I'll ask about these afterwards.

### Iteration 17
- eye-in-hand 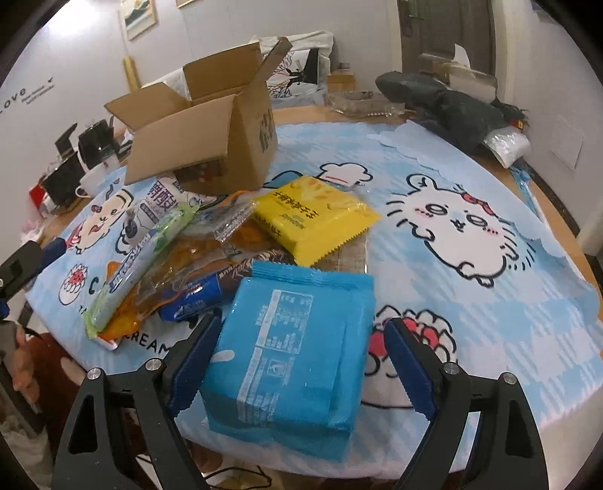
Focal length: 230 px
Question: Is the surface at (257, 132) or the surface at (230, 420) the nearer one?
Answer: The surface at (230, 420) is in front.

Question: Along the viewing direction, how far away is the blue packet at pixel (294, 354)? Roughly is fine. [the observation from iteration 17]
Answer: Around 9 cm.

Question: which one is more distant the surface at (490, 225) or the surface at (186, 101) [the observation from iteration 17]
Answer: It's the surface at (186, 101).


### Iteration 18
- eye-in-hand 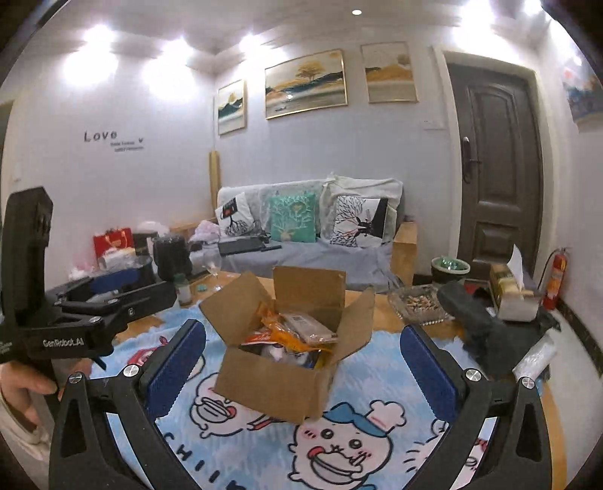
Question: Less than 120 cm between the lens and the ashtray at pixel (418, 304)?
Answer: yes

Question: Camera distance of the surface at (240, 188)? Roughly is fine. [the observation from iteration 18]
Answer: 216 cm or so.

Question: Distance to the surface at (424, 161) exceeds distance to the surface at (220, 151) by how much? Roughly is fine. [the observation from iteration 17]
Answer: Roughly 10 cm.

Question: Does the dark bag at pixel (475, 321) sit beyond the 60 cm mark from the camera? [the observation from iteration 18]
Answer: no

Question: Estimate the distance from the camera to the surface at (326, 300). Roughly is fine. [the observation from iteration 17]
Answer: Estimated at 11 cm.

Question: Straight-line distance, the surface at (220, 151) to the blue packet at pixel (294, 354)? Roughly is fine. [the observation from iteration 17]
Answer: My estimate is 16 cm.

